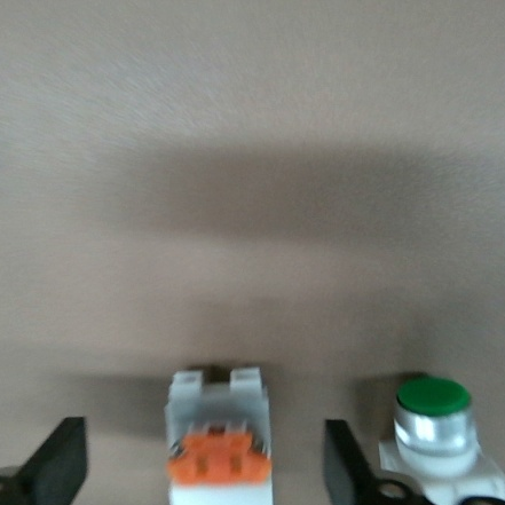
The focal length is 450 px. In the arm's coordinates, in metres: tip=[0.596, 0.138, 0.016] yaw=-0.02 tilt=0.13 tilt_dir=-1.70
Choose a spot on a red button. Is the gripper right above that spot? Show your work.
Red button: at (218, 459)
Spot straight below the gripper: (204, 447)
Offset right in the picture ~ 0.005 m
Offset up in the picture ~ 0.001 m
Picture right, in the arm's axes = (cos(yaw), sin(yaw)) = (cos(-0.02), sin(-0.02)) = (1.000, -0.020)
Picture up, in the arm's axes = (-sin(yaw), cos(yaw)) = (0.020, 1.000)
Move = offset right * picture right + offset up * picture up = 0.005 * (1.000, -0.020) + 0.001 * (0.020, 1.000) = (0.005, 0.001) m
Goal = tip + move = (0.596, 0.138) + (0.005, 0.001) = (0.601, 0.139) m
Distance to move = sqrt(0.005**2 + 0.001**2) = 0.005 m
Lined up (within 0.02 m)? 0.005 < 0.02, so yes
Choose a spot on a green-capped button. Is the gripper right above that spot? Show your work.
Green-capped button: at (434, 426)
Spot straight below the gripper: (204, 447)
Offset right in the picture ~ 0.081 m
Offset up in the picture ~ 0.012 m
Picture right, in the arm's axes = (cos(yaw), sin(yaw)) = (cos(-0.02), sin(-0.02)) = (1.000, -0.020)
Picture up, in the arm's axes = (-sin(yaw), cos(yaw)) = (0.020, 1.000)
Move = offset right * picture right + offset up * picture up = 0.081 * (1.000, -0.020) + 0.012 * (0.020, 1.000) = (0.081, 0.010) m
Goal = tip + move = (0.596, 0.138) + (0.081, 0.010) = (0.677, 0.148) m
Distance to move = sqrt(0.081**2 + 0.010**2) = 0.082 m
Lined up (within 0.02 m)? 0.082 >= 0.02, so no
